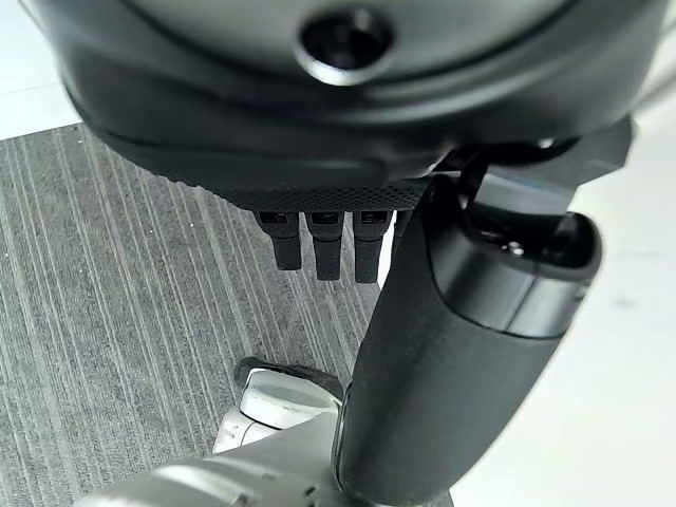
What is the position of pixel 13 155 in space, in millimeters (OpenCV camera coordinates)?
(-613, -199, 569)

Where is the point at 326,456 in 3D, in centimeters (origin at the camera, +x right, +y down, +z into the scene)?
(-1.1, 7.7, 13.1)

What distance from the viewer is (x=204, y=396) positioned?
22.08 inches

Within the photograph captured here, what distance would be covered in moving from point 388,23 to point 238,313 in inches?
23.50

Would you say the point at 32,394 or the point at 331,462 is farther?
the point at 32,394

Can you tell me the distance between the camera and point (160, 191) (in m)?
0.597

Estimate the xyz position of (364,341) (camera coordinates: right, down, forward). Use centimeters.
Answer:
(0.3, 2.0, 8.4)

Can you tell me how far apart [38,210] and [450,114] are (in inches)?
30.12

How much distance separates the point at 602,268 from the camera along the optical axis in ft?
0.655

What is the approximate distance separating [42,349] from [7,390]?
0.082 meters

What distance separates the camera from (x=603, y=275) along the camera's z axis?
7.92 inches

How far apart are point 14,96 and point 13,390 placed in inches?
20.21

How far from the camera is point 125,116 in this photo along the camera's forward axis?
0.170 ft

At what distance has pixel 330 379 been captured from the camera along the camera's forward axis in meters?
0.595

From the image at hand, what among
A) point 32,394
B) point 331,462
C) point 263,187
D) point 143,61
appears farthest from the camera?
point 32,394

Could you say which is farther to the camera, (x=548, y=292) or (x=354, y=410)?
(x=354, y=410)

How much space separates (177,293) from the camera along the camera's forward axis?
1.879 feet

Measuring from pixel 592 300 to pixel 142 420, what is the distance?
65.8 centimetres

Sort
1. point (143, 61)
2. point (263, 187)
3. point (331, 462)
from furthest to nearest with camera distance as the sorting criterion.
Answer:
1. point (331, 462)
2. point (263, 187)
3. point (143, 61)

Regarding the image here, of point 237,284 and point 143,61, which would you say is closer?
point 143,61

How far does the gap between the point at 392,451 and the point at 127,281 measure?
24.86 inches

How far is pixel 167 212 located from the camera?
59.2cm

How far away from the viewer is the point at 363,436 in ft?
0.281
